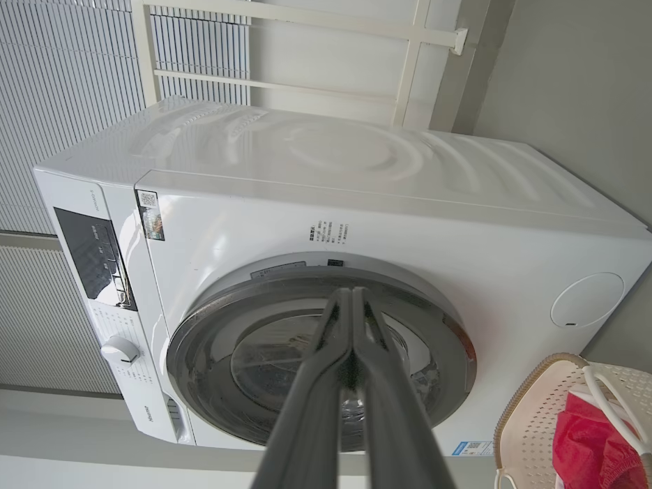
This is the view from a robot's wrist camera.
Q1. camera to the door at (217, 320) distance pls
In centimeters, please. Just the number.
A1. 46.1

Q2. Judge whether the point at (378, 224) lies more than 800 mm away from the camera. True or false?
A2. False

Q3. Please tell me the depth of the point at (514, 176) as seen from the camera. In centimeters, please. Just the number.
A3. 58.3

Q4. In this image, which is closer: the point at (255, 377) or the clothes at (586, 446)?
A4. clothes at (586, 446)

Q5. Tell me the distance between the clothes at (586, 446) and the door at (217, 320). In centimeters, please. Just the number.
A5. 53.7

